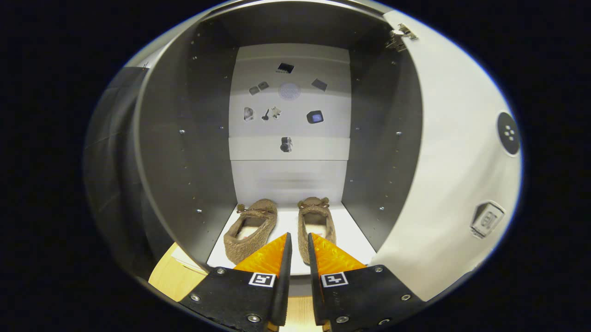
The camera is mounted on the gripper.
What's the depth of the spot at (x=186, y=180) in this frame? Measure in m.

0.200 meters

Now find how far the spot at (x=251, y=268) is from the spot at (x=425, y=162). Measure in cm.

22.7 centimeters

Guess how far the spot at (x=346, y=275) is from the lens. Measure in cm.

6.5 centimeters

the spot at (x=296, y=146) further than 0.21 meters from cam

yes

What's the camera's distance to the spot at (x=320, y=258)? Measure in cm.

9.6 centimeters

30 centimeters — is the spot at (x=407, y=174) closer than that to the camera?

yes

